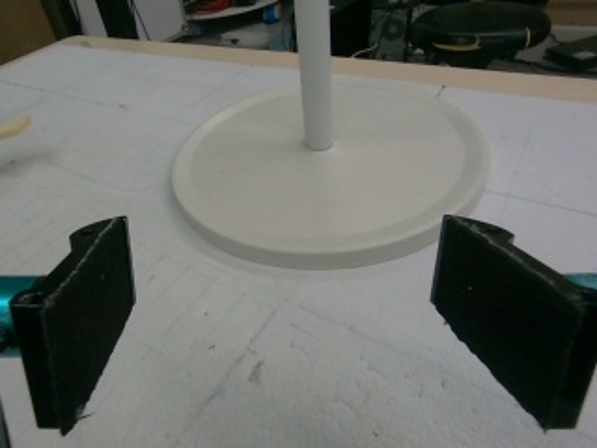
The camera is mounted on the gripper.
> How long is the white stand located at (338, 208) in reality? Roughly is fine.
0.19 m
> Please report the distance between the lens and the white stand located at (338, 208). Roughly is fine.
0.22 m
